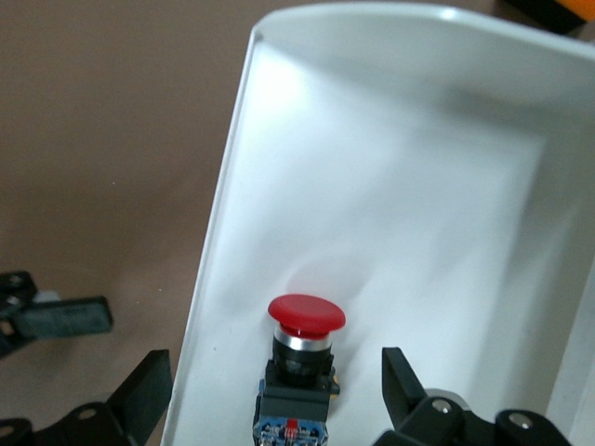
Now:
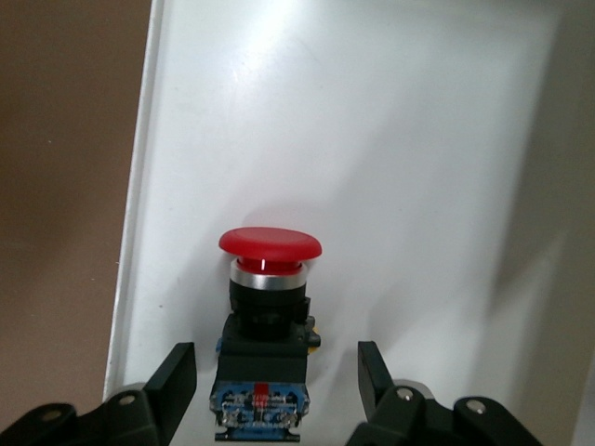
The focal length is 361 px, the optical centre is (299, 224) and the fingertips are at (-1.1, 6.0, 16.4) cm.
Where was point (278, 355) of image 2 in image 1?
[306, 399]
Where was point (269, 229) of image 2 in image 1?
[305, 297]
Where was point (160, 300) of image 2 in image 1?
[214, 344]
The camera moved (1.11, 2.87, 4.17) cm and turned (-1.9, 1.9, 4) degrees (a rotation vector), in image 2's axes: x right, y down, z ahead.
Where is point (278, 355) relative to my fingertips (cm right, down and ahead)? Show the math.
Match in image 1: (306, 399)
Lens distortion: small
With the camera's turn undone = (306, 399) rotated by (1.9, -1.9, -4) degrees = (306, 384)
Shift in y = 384 - 355 = 29 px
Pixels from centre = 384 - 224 = 160 px
Depth = (focal length * move down - pixels from centre * move ahead) / shift = (361 * 2.87 - 160 * 4.17) / 29 = (1036.07 - 667.2) / 29 = 368.87 / 29 = 12.7 cm
Right of the camera = (x - centre x) * depth / focal length = (278 - 299) * 12.7 / 361 = -0.7 cm
Down from the camera = (y - centre y) * depth / focal length = (355 - 224) * 12.7 / 361 = 4.6 cm
Offset = (right, down, depth) - fingertips = (-0.7, 4.6, 12.7) - (-1.1, 6.0, 16.4) = (0.4, -1.4, -3.7) cm
Between the fingers? maybe
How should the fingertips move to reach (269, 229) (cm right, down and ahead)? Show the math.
Match in image 1: (305, 297)
Lens distortion: small
With the camera's turn undone = (305, 297) rotated by (1.9, -1.9, -4) degrees = (298, 284)
Shift in y = 284 - 229 = 55 px
Pixels from centre = 284 - 224 = 60 px
Depth = (focal length * move down - pixels from centre * move ahead) / shift = (361 * 2.87 - 60 * 4.17) / 55 = (1036.07 - 250.2) / 55 = 785.87 / 55 = 14.3 cm
Right of the camera = (x - centre x) * depth / focal length = (269 - 299) * 14.3 / 361 = -1.2 cm
Down from the camera = (y - centre y) * depth / focal length = (229 - 224) * 14.3 / 361 = 0.2 cm
Offset = (right, down, depth) - fingertips = (-1.2, 0.2, 14.3) - (-1.1, 6.0, 16.4) = (-0.1, -5.8, -2.1) cm
Between the fingers? no
